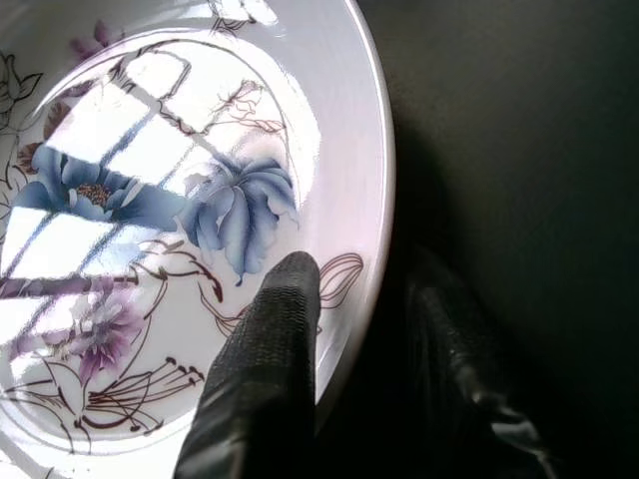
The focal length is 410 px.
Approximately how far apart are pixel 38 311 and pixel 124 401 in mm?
55

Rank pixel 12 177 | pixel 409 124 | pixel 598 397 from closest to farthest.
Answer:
pixel 598 397
pixel 409 124
pixel 12 177

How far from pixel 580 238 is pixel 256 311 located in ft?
0.245

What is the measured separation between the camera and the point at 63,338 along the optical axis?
0.146m

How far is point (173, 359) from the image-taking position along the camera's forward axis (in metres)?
0.128

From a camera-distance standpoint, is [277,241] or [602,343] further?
[277,241]

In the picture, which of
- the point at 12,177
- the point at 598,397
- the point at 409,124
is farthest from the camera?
the point at 12,177

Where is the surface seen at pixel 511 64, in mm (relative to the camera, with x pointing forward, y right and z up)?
(112, 54, 48)

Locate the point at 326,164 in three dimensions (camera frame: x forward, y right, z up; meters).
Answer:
(0.119, 0.002, 0.021)

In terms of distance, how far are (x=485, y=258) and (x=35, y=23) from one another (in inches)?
7.92

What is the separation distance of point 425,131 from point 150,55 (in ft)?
0.368

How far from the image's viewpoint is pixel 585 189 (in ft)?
0.311

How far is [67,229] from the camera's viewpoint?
15.4cm

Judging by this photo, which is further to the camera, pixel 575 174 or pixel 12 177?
pixel 12 177

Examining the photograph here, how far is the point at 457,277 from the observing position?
0.080 meters

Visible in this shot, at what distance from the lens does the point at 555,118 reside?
0.337ft

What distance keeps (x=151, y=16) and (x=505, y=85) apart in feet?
0.449

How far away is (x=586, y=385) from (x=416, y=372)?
1.49 inches

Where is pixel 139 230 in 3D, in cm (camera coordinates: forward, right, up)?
(14.3, -6.4, 0.2)

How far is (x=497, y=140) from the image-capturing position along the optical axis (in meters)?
0.107

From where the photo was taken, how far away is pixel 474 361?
2.43 inches

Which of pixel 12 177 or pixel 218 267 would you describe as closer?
pixel 218 267

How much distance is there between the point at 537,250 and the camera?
0.095 m
